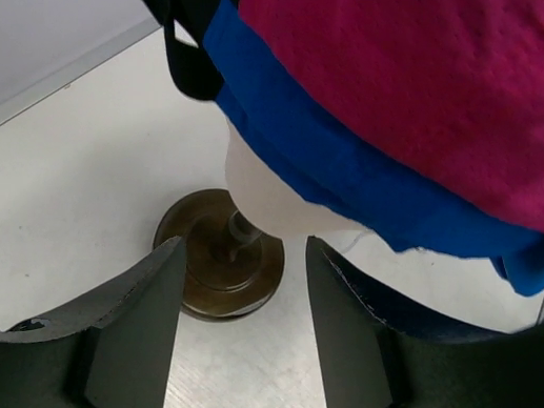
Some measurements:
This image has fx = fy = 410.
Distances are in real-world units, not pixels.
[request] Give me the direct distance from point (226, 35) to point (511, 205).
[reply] 3.7 in
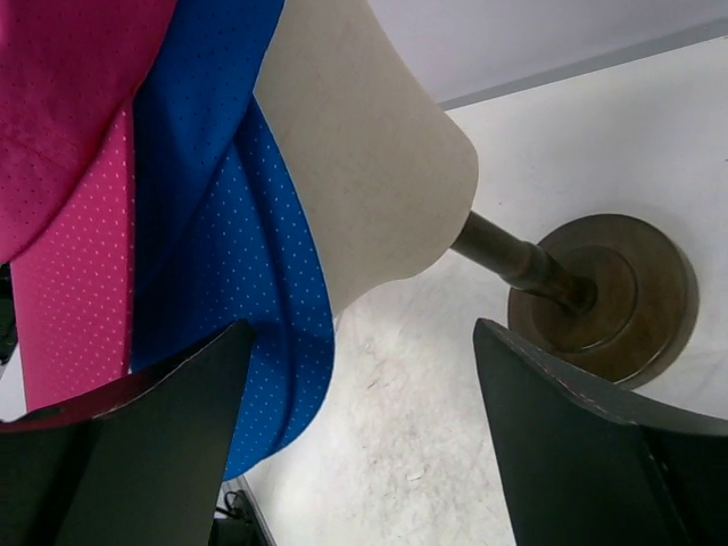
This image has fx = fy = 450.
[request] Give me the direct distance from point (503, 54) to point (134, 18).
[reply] 20.9 in
